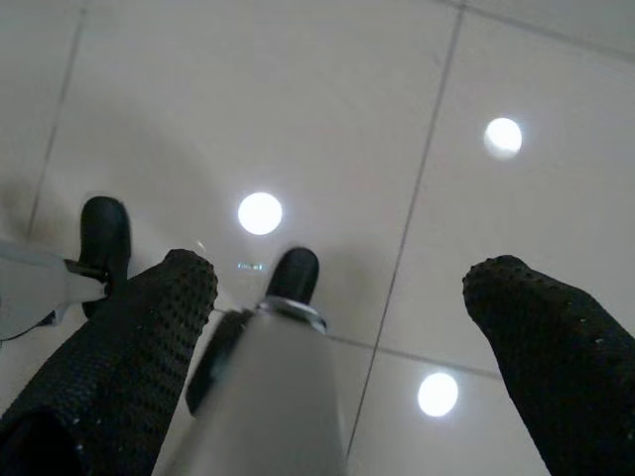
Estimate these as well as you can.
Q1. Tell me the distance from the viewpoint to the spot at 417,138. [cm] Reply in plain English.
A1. It's roughly 60.4 centimeters from the lens.

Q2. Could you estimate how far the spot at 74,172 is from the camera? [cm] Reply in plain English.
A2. Estimated at 59.0 centimeters.

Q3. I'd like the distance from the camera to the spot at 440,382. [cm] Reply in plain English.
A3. It's about 61.6 centimeters away.

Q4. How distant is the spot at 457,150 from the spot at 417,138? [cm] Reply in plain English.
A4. The distance is about 6.6 centimeters.

